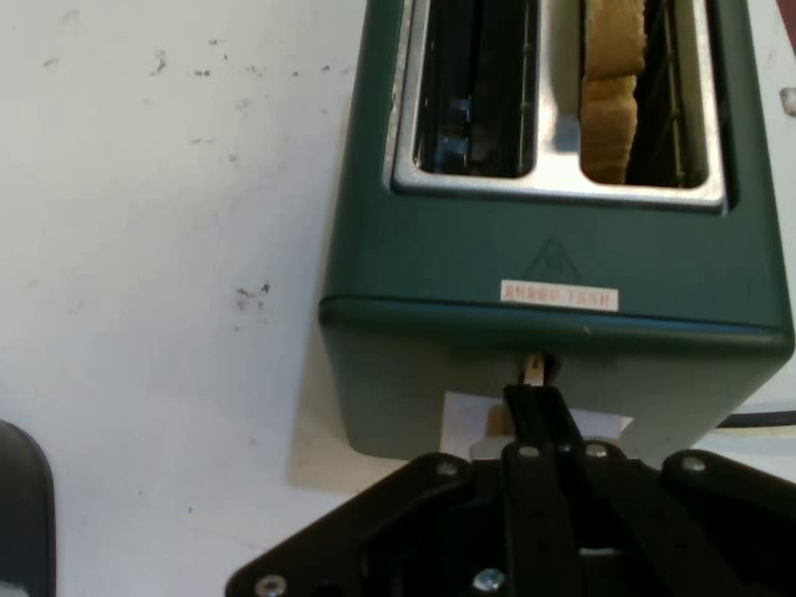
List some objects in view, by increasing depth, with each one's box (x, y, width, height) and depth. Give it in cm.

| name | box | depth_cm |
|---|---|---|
| bread slice | [585, 0, 61, 81] | 19.8 |
| green toaster | [320, 0, 474, 463] | 20.5 |
| bread slice | [581, 76, 57, 108] | 21.3 |

